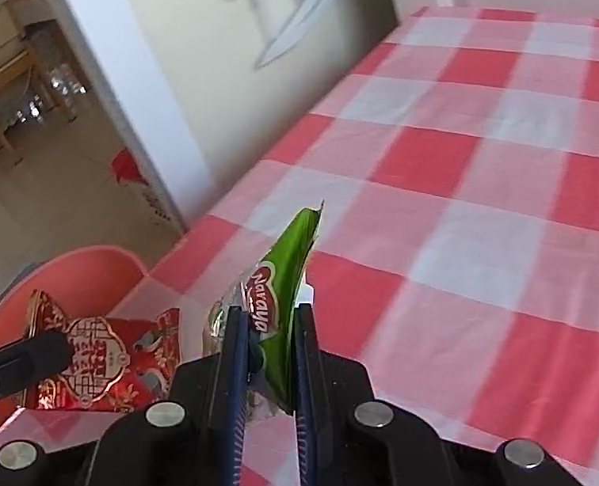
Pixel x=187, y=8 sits 43.3 cm from the camera.
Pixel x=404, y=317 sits 21.7 cm from the camera.
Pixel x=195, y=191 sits 47.8 cm from the camera.
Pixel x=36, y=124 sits 231.0 cm from the camera.
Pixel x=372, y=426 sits 7.8 cm from the camera.
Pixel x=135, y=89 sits 39.0 cm from the camera.
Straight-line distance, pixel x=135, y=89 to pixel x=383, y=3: 39.9 cm.
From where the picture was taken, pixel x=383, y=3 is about 61.2 cm away.
